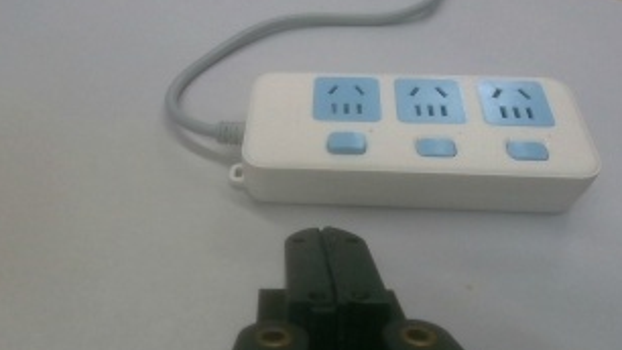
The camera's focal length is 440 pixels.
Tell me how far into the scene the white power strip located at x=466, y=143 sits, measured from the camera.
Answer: 20.9 centimeters.
